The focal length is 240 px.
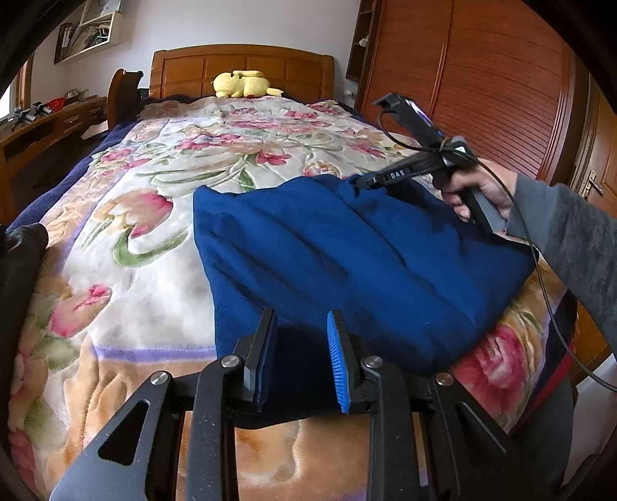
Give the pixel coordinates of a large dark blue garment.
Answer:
[348,262]

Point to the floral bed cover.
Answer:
(155, 216)

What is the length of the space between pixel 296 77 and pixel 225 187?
1644 mm

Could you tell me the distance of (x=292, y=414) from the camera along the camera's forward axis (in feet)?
0.337

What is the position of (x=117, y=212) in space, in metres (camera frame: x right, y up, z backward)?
(-0.297, 0.074, -0.291)

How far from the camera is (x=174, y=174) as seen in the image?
1.342 ft

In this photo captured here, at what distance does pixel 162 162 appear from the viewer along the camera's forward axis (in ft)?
1.516

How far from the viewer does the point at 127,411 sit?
0.153 ft

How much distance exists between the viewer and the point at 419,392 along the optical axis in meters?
0.065

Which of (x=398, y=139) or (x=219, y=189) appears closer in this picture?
(x=219, y=189)

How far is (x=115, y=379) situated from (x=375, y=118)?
5.690 feet

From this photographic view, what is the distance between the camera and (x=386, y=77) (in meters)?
1.128

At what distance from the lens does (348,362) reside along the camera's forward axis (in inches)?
3.05

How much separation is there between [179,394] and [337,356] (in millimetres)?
60

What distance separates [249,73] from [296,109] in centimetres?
44.2

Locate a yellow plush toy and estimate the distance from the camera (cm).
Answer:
[242,84], 117.6 cm

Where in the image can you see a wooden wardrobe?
[482,84]

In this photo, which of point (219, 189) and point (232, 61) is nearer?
point (219, 189)

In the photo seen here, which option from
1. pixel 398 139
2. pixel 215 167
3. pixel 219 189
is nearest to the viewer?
pixel 219 189

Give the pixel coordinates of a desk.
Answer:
(45, 122)

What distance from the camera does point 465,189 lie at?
0.692 ft

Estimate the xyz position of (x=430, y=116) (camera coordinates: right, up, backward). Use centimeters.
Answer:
(65.8, 73.1, -93.1)

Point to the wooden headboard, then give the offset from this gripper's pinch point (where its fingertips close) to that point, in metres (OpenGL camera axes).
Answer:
[242,63], offset (-0.437, 1.447, -1.118)
